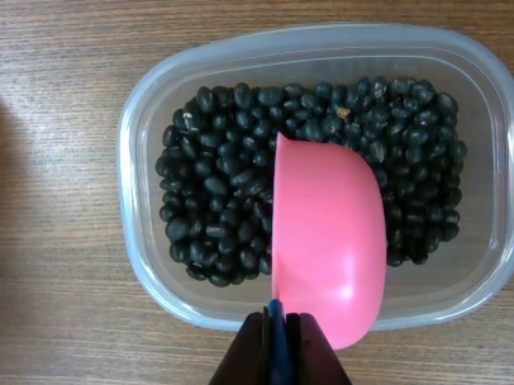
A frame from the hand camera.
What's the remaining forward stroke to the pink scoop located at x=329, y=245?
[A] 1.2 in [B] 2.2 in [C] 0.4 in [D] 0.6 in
[A]
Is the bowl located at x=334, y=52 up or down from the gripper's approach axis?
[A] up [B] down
[A]
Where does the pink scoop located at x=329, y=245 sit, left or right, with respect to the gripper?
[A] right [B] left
[A]
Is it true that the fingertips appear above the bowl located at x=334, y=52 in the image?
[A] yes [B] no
[B]
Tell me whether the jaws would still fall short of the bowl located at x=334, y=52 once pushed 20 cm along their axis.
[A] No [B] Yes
[A]
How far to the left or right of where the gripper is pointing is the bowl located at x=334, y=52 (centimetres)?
right by 2.0 cm
